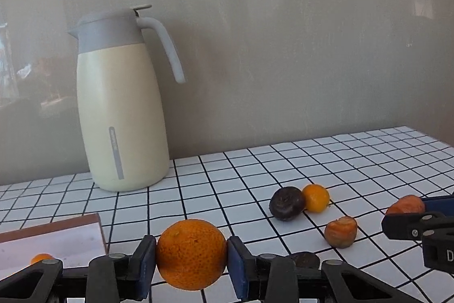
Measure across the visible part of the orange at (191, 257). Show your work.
True size ≈ 3.4 cm
Edges: (191, 219), (191, 290)
Size in pixels = 290 − 219 = 71 px
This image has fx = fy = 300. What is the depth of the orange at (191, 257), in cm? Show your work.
Distance = focal length × true size / size in pixels = 300 × 3.4 / 71 = 14.4 cm
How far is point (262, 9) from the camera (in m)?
0.514
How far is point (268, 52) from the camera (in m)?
0.547
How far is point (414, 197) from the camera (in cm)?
18.3
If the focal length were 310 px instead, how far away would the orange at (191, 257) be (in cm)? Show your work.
Distance = focal length × true size / size in pixels = 310 × 3.4 / 71 = 14.8 cm
